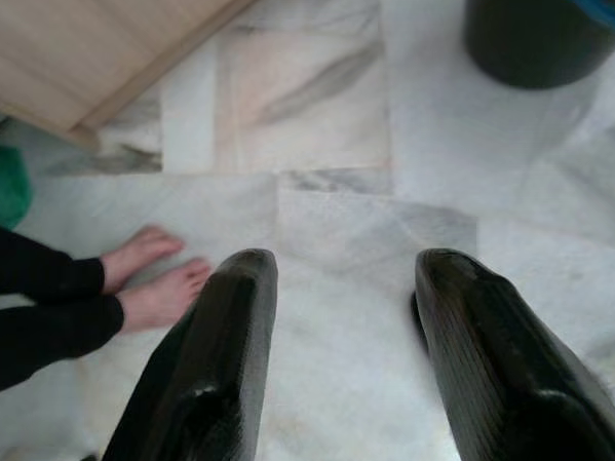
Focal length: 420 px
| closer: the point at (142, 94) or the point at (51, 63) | the point at (51, 63) |
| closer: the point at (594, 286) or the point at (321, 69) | the point at (594, 286) |
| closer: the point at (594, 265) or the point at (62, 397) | the point at (594, 265) |
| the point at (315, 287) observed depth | 67.6 centimeters |
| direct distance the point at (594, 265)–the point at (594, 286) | 3.1 centimeters |
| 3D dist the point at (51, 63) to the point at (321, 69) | 42.5 centimeters |
